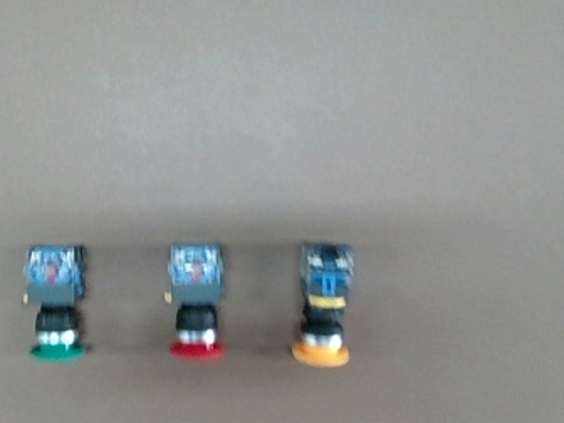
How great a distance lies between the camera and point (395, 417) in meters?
0.477

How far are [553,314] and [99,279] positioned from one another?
32.5cm

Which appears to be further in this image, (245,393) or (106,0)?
(245,393)

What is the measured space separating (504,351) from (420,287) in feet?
0.256

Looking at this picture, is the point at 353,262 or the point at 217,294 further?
the point at 353,262

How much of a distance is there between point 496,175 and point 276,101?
161 millimetres

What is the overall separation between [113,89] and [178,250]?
12.1 cm

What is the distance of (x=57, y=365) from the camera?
1.499 feet

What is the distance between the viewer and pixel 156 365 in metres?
0.462

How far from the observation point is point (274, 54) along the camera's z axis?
44.9cm

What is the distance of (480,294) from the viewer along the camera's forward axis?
47.4cm

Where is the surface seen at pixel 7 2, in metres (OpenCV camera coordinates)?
(-0.187, -0.143, 0.433)

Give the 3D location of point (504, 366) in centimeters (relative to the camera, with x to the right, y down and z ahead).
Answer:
(16.0, 11.3, 47.9)

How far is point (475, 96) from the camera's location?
0.461 m

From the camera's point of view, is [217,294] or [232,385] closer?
[217,294]

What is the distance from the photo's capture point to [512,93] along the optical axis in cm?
46.2

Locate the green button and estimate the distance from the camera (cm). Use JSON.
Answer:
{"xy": [56, 302], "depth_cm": 42.3}

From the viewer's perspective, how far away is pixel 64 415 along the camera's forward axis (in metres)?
0.460
